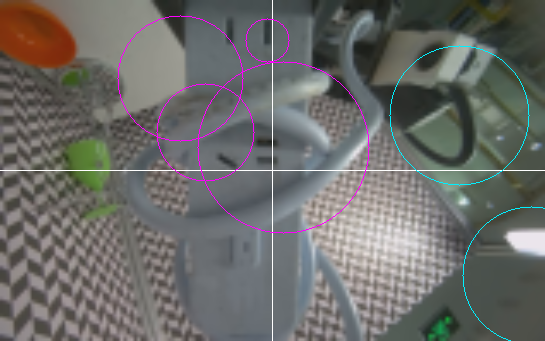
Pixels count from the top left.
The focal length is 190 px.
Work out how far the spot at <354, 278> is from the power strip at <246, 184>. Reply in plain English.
66.3 cm

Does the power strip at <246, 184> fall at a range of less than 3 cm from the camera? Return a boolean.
False

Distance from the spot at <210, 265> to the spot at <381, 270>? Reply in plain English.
Somewhere around 71.0 cm.

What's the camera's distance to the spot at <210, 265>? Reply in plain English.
7.6 cm, roughly.

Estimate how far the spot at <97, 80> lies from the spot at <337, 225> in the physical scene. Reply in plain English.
My estimate is 78.9 cm.

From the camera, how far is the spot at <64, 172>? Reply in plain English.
41.8 cm or so.

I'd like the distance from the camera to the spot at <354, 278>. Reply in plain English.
About 58.4 cm from the camera.

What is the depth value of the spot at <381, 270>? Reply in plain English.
I'd estimate 60.2 cm.

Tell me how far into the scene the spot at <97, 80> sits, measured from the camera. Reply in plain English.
48.9 cm.

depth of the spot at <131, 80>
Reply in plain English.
It's 55.0 cm away.

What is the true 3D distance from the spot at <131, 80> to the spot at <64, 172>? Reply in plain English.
The distance is about 28.4 cm.

